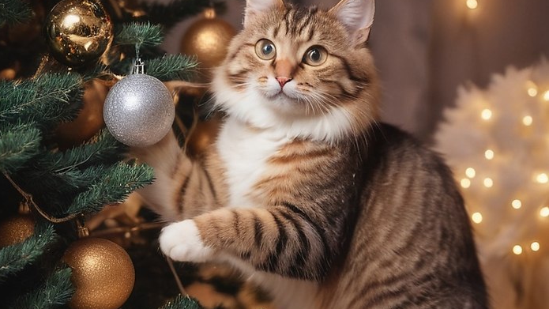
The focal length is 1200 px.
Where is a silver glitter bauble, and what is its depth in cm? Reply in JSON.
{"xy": [139, 111], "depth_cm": 92.3}
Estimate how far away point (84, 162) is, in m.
0.943
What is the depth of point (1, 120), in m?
0.897
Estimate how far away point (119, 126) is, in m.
0.928
